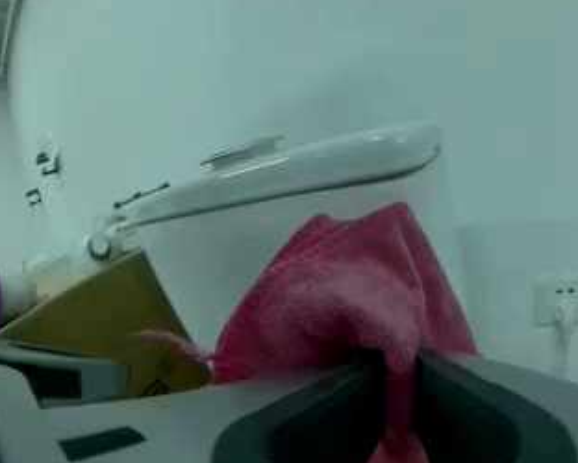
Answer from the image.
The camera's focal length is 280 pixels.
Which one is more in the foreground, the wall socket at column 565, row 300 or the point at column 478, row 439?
The point at column 478, row 439
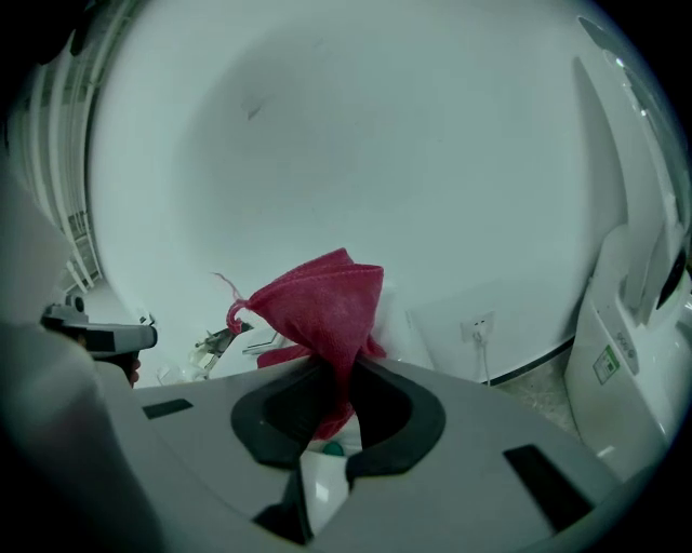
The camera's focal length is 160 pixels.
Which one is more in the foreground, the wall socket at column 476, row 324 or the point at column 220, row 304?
The wall socket at column 476, row 324
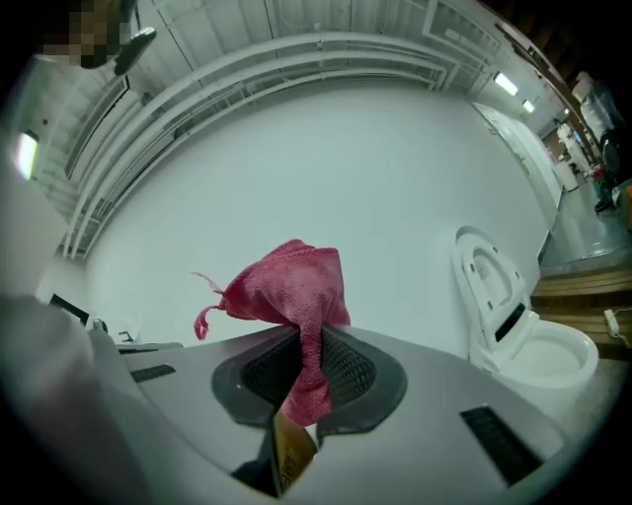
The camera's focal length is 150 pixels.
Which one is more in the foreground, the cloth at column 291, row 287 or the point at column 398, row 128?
The cloth at column 291, row 287
